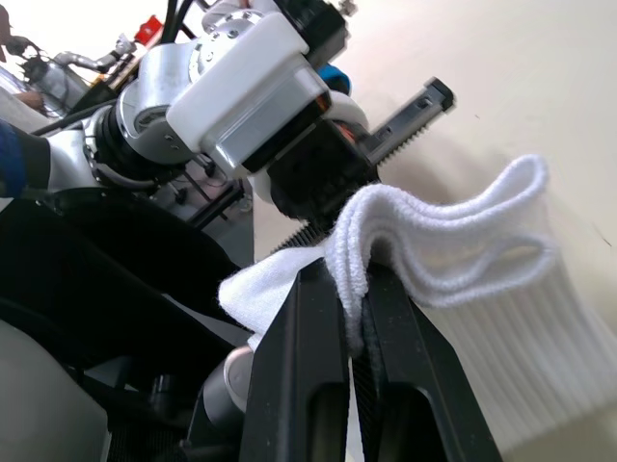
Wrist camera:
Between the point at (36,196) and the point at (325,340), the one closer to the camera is the point at (325,340).
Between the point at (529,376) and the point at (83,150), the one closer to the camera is the point at (529,376).
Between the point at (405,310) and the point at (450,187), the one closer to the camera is the point at (405,310).
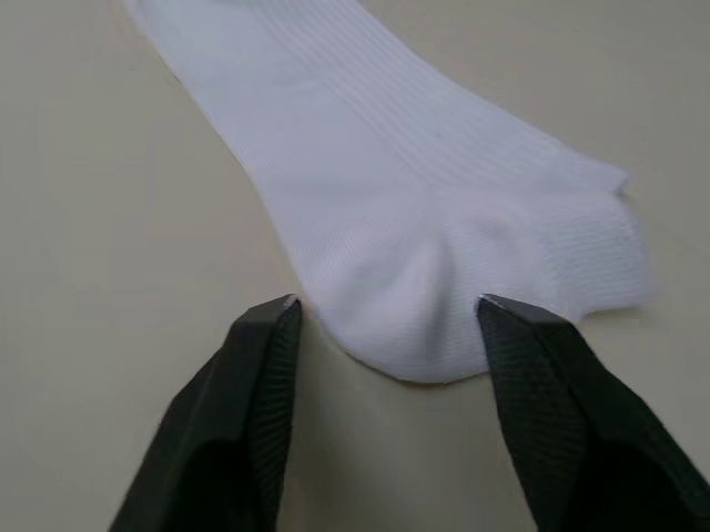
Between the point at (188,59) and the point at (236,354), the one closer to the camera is the point at (236,354).
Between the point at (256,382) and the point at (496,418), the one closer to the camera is the point at (256,382).
